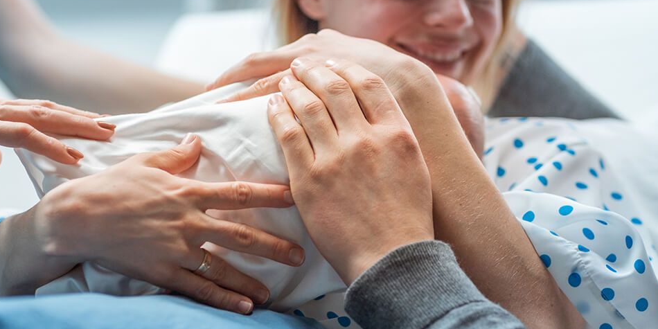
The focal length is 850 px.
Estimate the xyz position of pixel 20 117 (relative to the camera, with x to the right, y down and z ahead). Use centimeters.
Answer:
(-32, -5, 91)

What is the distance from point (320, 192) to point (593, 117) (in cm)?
107

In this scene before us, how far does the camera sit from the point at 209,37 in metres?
2.24

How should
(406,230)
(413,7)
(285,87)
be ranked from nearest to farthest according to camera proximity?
1. (406,230)
2. (285,87)
3. (413,7)

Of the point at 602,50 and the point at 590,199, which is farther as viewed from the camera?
the point at 602,50

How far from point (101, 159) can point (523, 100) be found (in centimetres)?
106

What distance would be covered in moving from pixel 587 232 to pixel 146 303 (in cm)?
47

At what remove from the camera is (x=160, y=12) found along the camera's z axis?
3.25 m

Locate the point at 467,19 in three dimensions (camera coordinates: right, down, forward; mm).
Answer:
(225, -235, 1366)

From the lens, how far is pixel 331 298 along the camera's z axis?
0.91 metres

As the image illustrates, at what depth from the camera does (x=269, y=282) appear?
884 millimetres

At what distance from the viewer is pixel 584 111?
1721mm

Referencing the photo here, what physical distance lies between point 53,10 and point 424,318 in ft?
9.52

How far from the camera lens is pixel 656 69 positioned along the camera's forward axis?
2002 millimetres

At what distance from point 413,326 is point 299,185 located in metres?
0.20

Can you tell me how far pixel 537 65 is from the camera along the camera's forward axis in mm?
1755

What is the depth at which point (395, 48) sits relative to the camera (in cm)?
143

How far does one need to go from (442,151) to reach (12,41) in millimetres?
1020

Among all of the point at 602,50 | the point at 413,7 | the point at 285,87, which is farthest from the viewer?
the point at 602,50

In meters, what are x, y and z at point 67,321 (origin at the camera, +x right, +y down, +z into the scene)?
(-0.21, 0.13, 0.71)

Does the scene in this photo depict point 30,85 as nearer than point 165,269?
No

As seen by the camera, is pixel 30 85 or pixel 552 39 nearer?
pixel 30 85

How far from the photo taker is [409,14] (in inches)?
54.5
